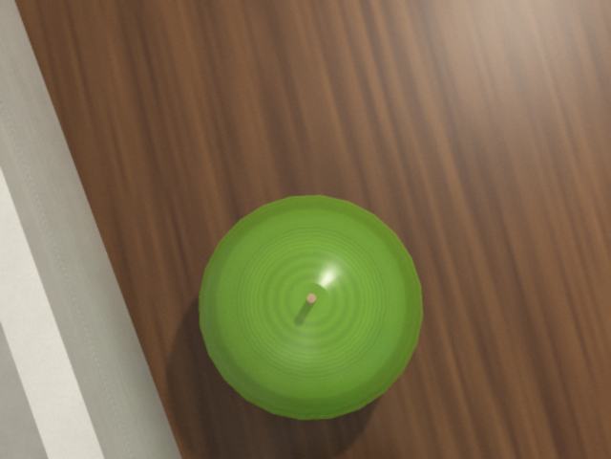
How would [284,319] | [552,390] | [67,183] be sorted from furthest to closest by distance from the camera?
[552,390] > [67,183] > [284,319]

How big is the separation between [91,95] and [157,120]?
0.98 inches

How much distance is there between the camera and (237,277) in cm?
30.6

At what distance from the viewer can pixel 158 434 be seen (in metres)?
0.326

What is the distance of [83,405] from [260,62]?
170 mm

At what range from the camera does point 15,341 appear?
0.792 feet

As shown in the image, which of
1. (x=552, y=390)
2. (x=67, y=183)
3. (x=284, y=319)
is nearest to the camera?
(x=284, y=319)

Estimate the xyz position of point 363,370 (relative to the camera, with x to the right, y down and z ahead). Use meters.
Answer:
(0.017, 0.040, 0.305)

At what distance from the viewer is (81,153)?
1.211 feet

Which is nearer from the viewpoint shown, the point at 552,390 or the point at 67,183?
the point at 67,183

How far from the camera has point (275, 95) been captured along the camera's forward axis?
1.220 feet

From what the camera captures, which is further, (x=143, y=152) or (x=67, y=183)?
(x=143, y=152)

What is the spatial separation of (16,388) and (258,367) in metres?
0.099

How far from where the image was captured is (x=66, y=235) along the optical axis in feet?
0.981

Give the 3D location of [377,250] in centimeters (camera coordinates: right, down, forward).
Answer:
(2.1, 0.6, 30.9)

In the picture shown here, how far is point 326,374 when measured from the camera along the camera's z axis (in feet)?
0.990

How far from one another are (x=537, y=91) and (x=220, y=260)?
0.440 feet

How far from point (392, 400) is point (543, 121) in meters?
0.110

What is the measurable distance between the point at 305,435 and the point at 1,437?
0.333ft

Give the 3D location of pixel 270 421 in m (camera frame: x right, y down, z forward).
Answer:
(-0.012, 0.064, 0.358)

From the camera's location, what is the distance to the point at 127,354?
0.326 meters

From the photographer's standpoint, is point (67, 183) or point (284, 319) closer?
point (284, 319)

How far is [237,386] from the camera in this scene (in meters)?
0.318
